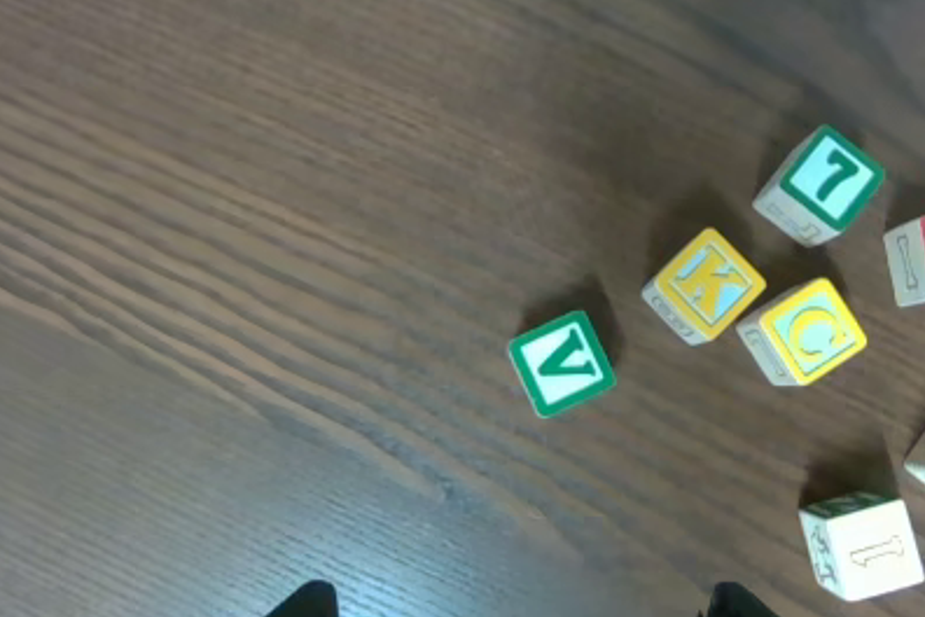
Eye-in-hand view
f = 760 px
1. Is the width of the green-faced cube at (559,356) shorter than 0.014 meters? Reply YES or NO.
NO
2. In terms of width, is the yellow-faced cube at (704,288) larger than 0.02 meters? Reply YES or NO.
YES
3. Which direction, right or left, would a robot push the green-faced cube at (559,356) to get it to the yellow-faced cube at (704,288)?
Right
